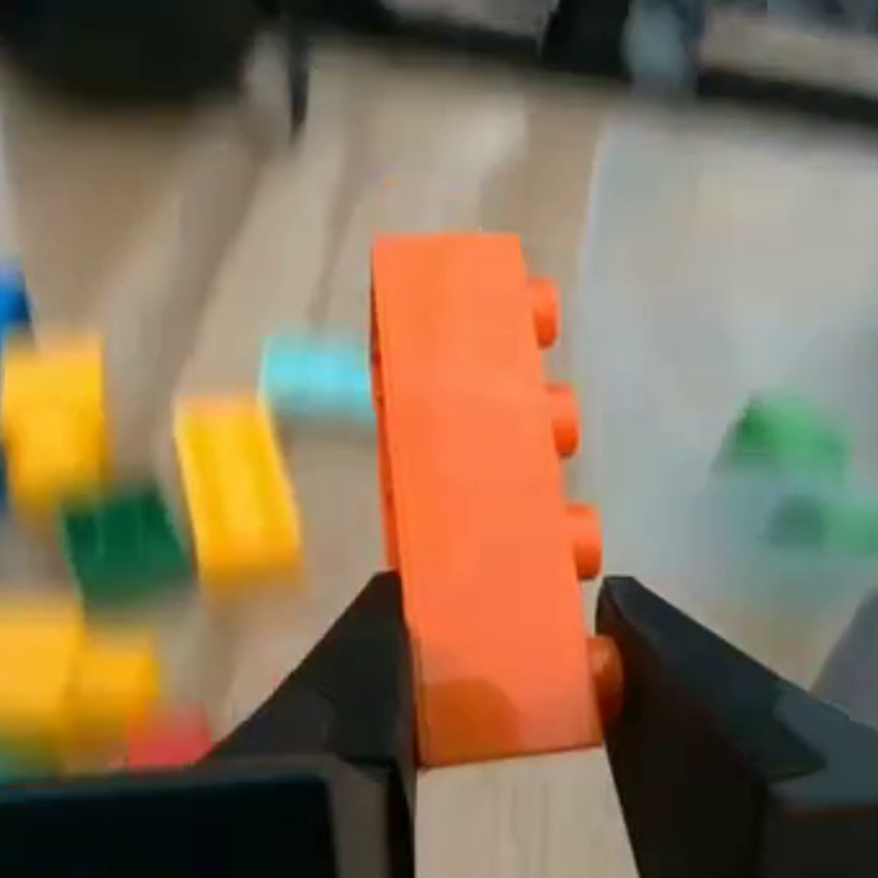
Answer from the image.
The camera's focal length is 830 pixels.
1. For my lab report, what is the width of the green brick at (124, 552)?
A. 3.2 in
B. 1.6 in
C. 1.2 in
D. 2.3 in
C.
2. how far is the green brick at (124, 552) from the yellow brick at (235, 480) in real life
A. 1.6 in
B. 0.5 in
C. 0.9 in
A.
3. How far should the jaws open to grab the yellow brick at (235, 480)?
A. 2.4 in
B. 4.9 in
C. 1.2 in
C.
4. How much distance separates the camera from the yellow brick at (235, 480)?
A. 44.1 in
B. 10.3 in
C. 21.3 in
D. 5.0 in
B.
